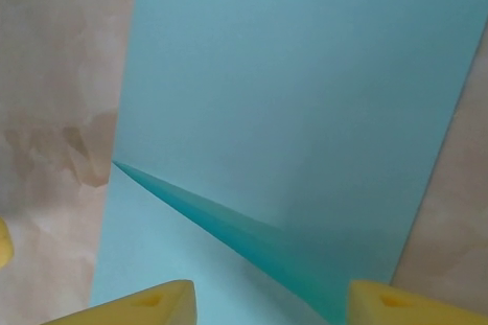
[request] How far must I translate sideways so my jaws align with the teal-blue paper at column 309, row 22 in m?
[reply] 0.009 m to the right
[request] How far should the fingers shift up or down, in the wrist frame, to be in line with the teal-blue paper in m?
[reply] 0.056 m up
[request] How far away from the viewer does the teal-blue paper sit in m?
[reply] 0.100 m
